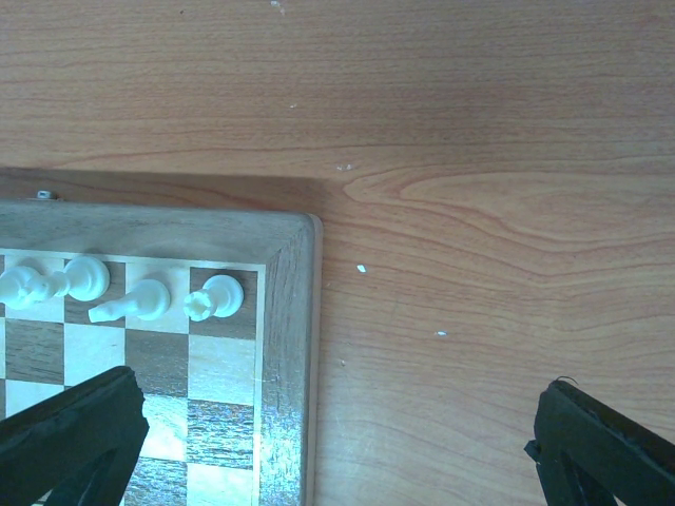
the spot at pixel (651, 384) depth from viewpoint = 18.3 centimeters
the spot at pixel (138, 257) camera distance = 18.2 centimeters
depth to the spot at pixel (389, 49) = 18.6 centimeters
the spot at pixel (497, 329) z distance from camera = 18.9 centimeters
